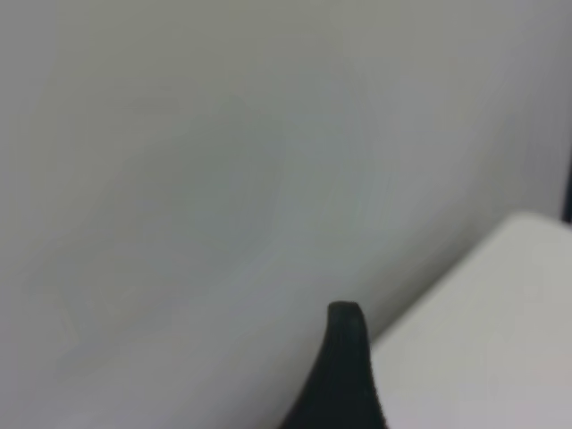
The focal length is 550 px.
The distance separating the surface at (281, 68) and the surface at (109, 21) is roughly 11 cm.
A straight line from the surface at (234, 147) to the surface at (155, 246) would be 8 cm long.
The actual distance between the surface at (98, 75) and the surface at (0, 233) is close to 9 cm.
Relative to the camera, the surface at (155, 246) sits at a depth of 34 cm.
The distance between the camera and the surface at (109, 21) comes out to 26 cm.
The distance between the camera and the surface at (281, 68) comes out to 34 cm.
Checking the surface at (98, 75) against the surface at (234, 147), the farther from the camera turns out to be the surface at (234, 147).
